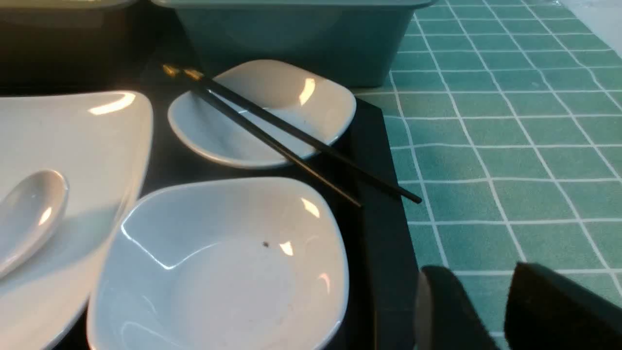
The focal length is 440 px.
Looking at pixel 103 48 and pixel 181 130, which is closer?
pixel 181 130

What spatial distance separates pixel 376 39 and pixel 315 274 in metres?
0.217

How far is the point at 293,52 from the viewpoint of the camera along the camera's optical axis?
0.381m

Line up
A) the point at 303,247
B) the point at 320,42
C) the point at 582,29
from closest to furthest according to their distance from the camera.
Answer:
the point at 303,247 → the point at 320,42 → the point at 582,29

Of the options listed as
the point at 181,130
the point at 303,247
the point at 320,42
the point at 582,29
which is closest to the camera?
the point at 303,247

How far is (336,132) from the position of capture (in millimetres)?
309

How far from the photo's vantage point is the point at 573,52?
18.27 inches

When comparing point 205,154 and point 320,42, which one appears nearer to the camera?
point 205,154

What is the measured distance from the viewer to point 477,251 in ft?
0.912

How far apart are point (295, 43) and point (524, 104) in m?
0.209

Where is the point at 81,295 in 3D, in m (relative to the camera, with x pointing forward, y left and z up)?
(0.225, 0.121, -0.057)

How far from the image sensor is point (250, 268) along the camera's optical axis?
260 millimetres

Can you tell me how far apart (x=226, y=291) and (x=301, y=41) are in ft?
0.723

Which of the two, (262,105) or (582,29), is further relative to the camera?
(582,29)

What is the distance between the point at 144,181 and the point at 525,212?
0.256m

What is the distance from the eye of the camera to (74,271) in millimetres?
248

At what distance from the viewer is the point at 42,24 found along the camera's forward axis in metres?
0.347

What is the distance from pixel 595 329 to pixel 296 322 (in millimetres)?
165

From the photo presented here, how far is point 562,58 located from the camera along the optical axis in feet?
1.493

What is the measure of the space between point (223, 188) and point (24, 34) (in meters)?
0.234

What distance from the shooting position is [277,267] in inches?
10.25

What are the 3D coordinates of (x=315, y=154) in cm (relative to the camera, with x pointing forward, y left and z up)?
(29.6, 0.3, 1.9)

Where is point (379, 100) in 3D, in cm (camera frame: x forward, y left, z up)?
(40.0, -5.4, 7.5)
